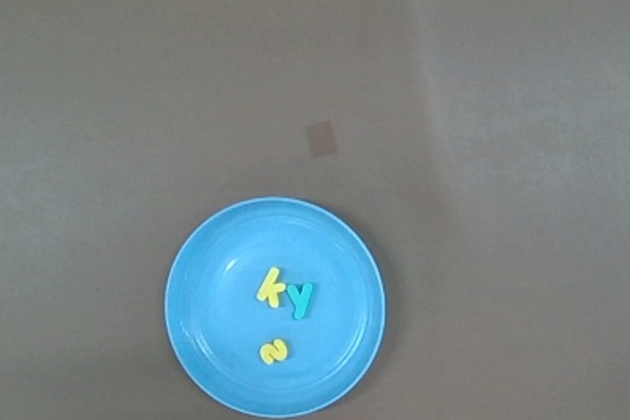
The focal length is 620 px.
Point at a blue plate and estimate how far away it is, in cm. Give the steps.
Pixel: (217, 319)
Endpoints: (274, 198), (274, 417)
Span in the image = 417 − 198 = 219 px
Actual span ≈ 19.7 cm
Depth = focal length × actual span / span in the image = 620 × 19.7 / 219 = 55.8 cm
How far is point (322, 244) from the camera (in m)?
0.560
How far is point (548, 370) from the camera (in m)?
0.566
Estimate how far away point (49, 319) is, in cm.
58.2
